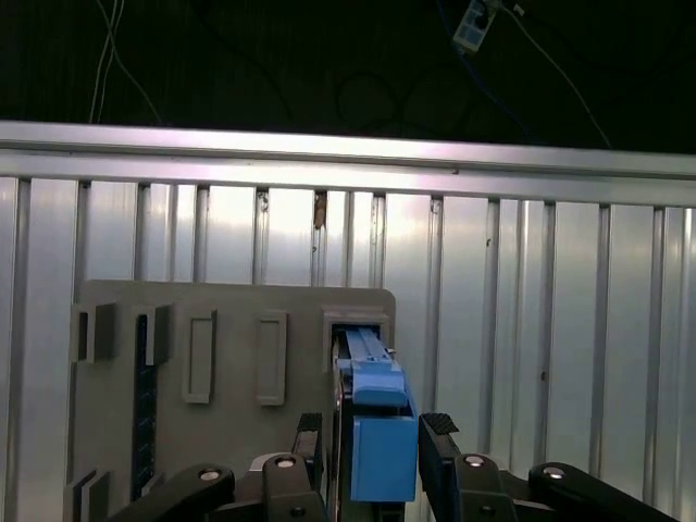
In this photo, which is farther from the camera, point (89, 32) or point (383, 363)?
point (89, 32)

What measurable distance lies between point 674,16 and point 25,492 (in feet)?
5.346

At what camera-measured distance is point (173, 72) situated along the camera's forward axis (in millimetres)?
1114

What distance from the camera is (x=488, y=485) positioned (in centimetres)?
10.1

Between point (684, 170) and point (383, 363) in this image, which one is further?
point (684, 170)

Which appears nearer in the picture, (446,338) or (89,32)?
(446,338)

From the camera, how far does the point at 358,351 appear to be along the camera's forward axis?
0.193m

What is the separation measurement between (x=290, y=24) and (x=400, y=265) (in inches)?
41.51

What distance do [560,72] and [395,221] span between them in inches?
43.83

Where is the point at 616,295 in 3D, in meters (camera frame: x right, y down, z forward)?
(0.192, 0.021, 0.304)

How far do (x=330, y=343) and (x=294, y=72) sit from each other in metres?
1.033

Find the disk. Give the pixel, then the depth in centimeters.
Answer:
[381, 450], 13.5 centimeters

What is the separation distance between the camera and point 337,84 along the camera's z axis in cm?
112.1

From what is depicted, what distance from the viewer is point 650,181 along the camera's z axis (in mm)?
303

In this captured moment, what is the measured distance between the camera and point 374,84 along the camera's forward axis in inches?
44.23

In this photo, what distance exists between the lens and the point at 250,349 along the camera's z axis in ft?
0.929

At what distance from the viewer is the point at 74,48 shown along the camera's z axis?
1.111 metres

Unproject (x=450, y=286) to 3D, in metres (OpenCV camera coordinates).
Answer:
(0.073, 0.014, 0.299)
